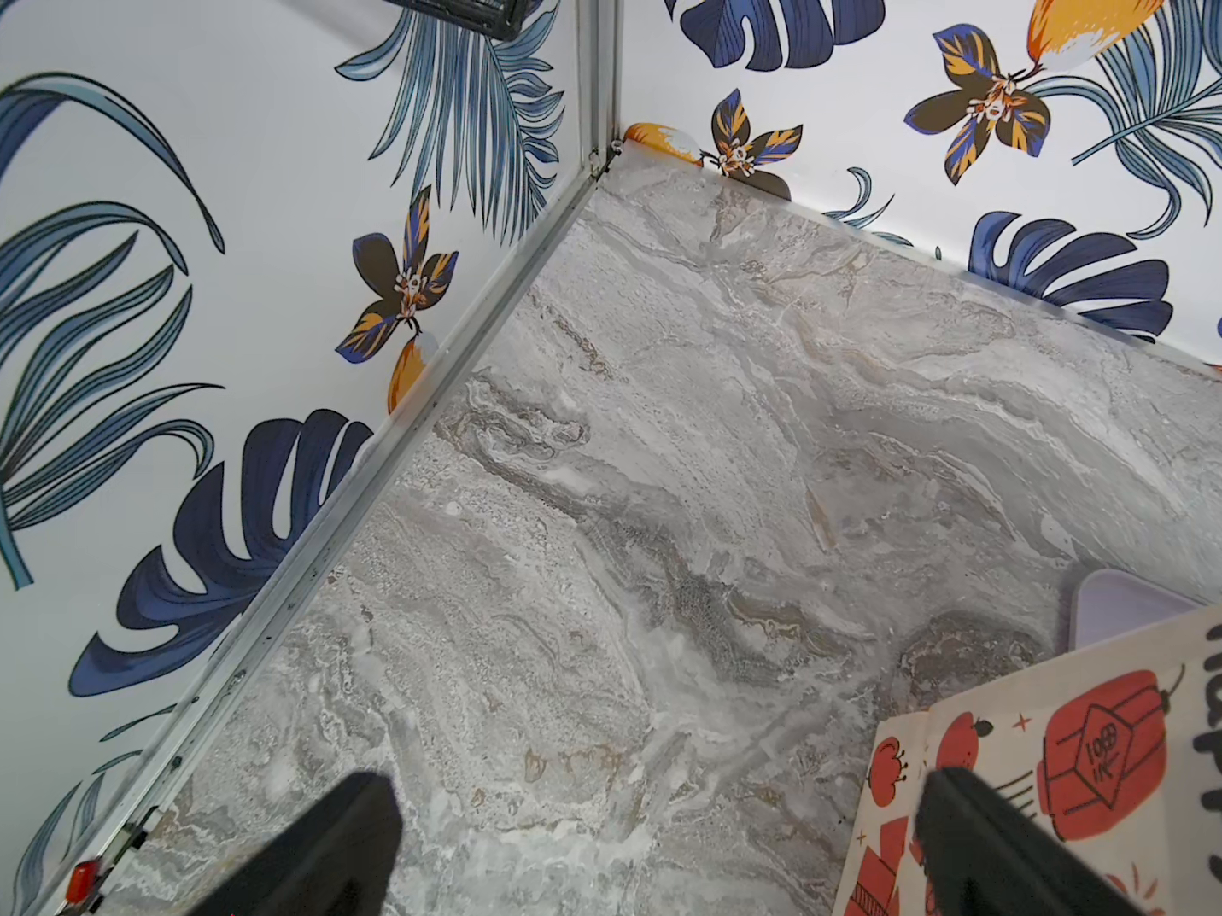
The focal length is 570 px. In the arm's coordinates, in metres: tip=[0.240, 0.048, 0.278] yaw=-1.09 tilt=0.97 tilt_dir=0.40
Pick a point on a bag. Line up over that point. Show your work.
Bag: at (1095, 798)
Where the gripper would land: (607, 811)
Gap right in the image ~ 0.144 m
Gap up in the image ~ 0.003 m
Image right, in the arm's axes = (cos(yaw), sin(yaw)) = (cos(-1.09), sin(-1.09)) = (0.462, -0.887)
Image up, in the arm's axes = (-sin(yaw), cos(yaw)) = (0.887, 0.462)
Move = gap right * image right + gap up * image up = 0.144 * (0.462, -0.887) + 0.003 * (0.887, 0.462) = (0.069, -0.126) m
New position = tip + move = (0.240, 0.048) + (0.069, -0.126) = (0.309, -0.078) m
Length of the move = sqrt(0.069**2 + (-0.126)**2) = 0.144 m
Lined up to begin with (within 0.02 m)? 0.144 >= 0.02, so no
